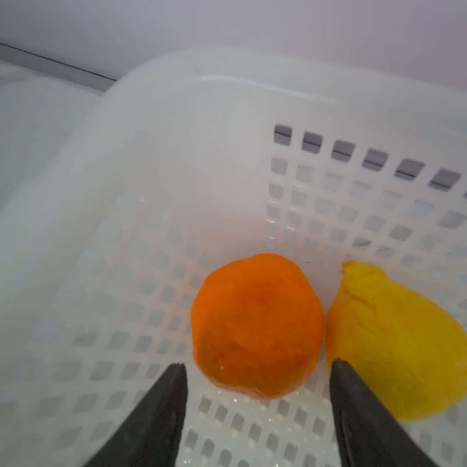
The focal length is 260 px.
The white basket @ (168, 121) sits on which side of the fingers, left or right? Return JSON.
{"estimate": "left"}
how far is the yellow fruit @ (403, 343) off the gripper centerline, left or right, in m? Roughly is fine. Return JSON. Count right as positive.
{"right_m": 0.06}
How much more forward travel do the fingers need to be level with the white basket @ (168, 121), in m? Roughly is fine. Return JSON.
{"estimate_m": 0.04}
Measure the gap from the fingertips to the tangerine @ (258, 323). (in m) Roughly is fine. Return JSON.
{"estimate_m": 0.02}
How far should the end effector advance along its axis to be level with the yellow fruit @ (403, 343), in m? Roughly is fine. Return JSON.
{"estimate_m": 0.01}
